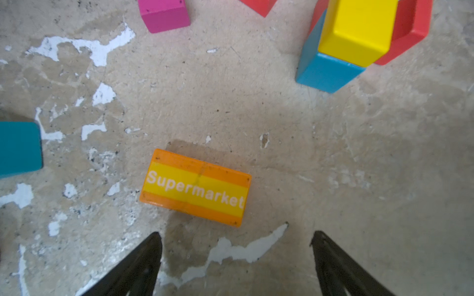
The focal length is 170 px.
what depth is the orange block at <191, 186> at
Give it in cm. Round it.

Close to 9 centimeters.

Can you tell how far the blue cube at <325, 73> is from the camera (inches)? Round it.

It's roughly 4 inches from the lens.

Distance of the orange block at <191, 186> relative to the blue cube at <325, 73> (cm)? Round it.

It comes to 10 centimeters.

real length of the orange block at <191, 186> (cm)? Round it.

Around 6 centimeters long.

